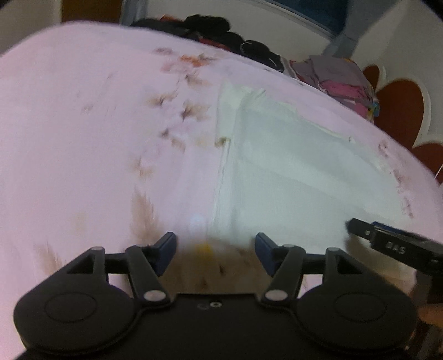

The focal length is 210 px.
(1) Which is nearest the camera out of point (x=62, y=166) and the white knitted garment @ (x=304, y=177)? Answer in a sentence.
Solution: It looks like point (x=62, y=166) is nearer.
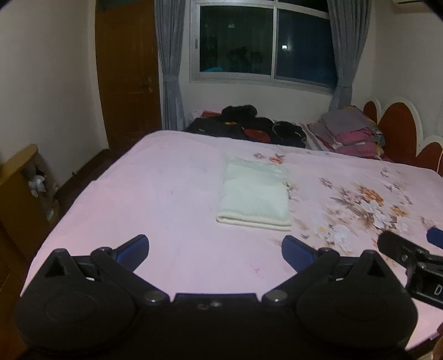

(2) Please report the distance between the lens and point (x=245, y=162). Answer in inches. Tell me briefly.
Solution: 28.4 in.
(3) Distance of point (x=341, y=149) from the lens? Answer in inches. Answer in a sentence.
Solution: Point (x=341, y=149) sits about 58.5 in away.
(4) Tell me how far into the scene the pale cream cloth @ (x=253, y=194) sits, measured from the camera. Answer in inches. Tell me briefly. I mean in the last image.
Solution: Close to 22.2 in.
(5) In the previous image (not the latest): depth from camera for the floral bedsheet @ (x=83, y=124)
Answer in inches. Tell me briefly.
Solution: Somewhere near 7.9 in.
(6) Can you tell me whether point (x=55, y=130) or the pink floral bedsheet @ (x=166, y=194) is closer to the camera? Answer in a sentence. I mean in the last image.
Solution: The pink floral bedsheet @ (x=166, y=194) is the nearer one.
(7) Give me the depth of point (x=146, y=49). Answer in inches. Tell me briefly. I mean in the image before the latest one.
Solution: 13.0 in.
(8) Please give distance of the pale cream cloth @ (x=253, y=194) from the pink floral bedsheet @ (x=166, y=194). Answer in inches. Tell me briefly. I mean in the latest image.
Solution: About 9.6 in.
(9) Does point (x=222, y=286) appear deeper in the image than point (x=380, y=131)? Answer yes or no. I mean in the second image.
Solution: no
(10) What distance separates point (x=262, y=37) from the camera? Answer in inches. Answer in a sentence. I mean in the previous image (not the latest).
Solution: Its depth is about 56.4 in.
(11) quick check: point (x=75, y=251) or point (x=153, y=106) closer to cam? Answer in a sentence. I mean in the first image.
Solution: Point (x=75, y=251) is closest.
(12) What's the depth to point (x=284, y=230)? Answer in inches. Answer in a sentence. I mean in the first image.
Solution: The camera is 7.9 in from point (x=284, y=230).
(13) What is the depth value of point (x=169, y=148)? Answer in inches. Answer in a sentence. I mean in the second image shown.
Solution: It's roughly 31.2 in from the lens.
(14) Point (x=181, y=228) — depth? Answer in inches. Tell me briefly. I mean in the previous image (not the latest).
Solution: About 6.8 in from the camera.
